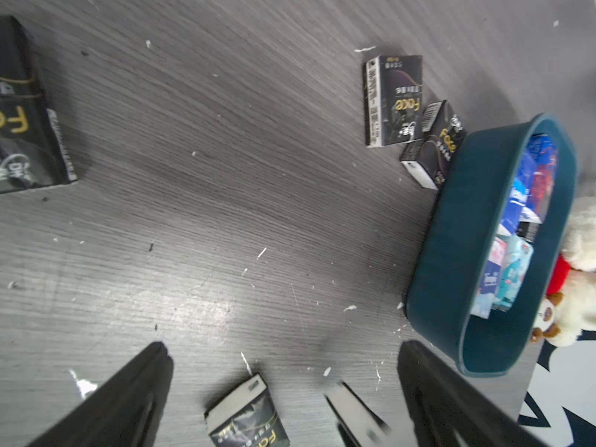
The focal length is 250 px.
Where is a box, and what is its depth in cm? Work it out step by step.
Pixel: (391, 73)
Edge pixels: (364, 101), (420, 100)
Span in the image = √((420 − 364)² + (101 − 100)²) = 56 px
Physical span ≈ 4.6 cm
Distance from the camera = focal length × physical span ÷ span in the image = 250 × 4.6 ÷ 56 = 20.5 cm
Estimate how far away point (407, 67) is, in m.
0.197
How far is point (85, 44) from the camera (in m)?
0.123
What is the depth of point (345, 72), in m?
0.196
